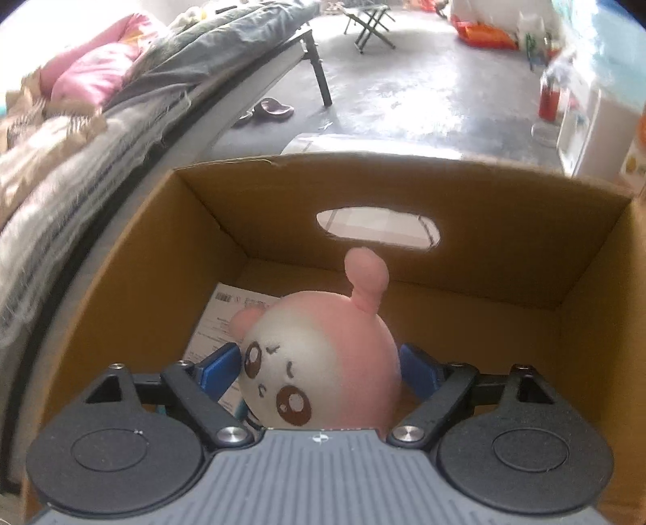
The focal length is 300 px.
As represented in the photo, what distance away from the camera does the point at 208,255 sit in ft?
0.789

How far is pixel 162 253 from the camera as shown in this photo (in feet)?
0.658

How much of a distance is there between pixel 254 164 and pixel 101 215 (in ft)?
1.627

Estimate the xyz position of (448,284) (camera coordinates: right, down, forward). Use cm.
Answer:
(8.6, 0.7, 19.2)

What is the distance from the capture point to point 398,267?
201mm

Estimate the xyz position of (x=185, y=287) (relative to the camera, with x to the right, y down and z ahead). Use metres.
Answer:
(-0.109, 0.010, 0.224)

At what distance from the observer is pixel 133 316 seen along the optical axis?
0.184 metres

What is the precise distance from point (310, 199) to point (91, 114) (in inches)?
22.79

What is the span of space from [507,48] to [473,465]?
214.2 cm

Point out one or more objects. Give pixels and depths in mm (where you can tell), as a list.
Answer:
- handle cutout [378,228]: 181 mm
- round pink-and-white plush toy [323,355]: 110 mm
- blue-and-white carton [223,317]
- open cardboard box [404,190]: 148 mm

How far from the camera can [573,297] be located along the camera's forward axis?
5.27 inches

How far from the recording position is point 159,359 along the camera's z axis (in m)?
0.207

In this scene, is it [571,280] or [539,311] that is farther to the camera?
[539,311]

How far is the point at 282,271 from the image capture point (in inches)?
9.91

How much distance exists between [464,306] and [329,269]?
106 millimetres

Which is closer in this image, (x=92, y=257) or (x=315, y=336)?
(x=315, y=336)

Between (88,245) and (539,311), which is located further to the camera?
(88,245)

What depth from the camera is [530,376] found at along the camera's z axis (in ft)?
0.248
